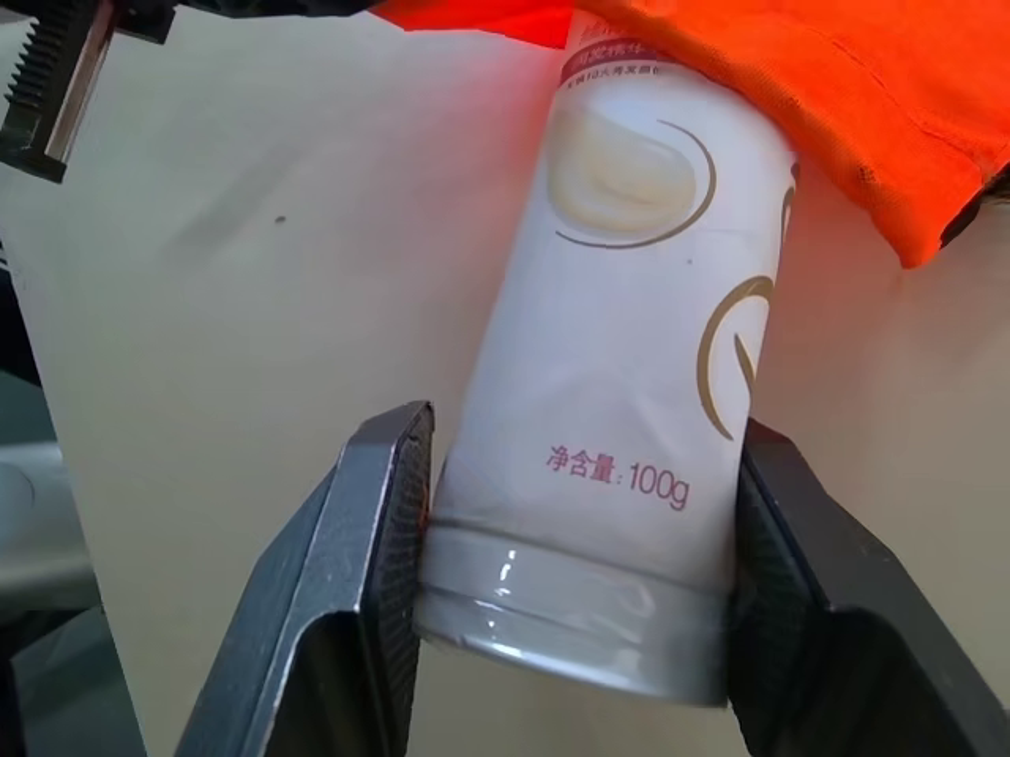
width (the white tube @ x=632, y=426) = 3.6 cm
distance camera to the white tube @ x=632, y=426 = 7.4 cm
